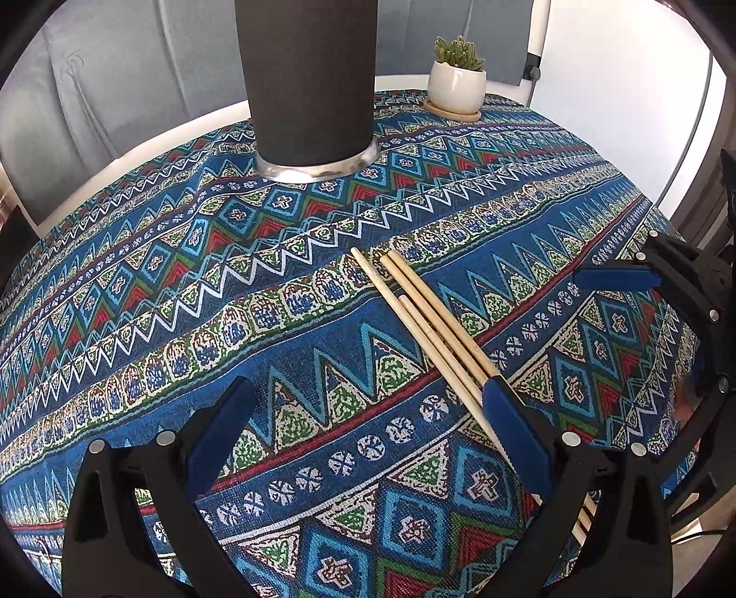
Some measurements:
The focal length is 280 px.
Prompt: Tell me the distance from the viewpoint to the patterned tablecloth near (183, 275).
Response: 152 mm.

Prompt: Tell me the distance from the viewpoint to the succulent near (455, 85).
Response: 267 mm.

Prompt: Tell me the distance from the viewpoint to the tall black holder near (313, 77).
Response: 144 mm.

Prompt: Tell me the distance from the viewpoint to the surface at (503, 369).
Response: 125 mm.

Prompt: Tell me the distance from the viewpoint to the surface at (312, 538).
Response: 83 mm.

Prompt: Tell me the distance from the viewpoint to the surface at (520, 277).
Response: 158 mm.

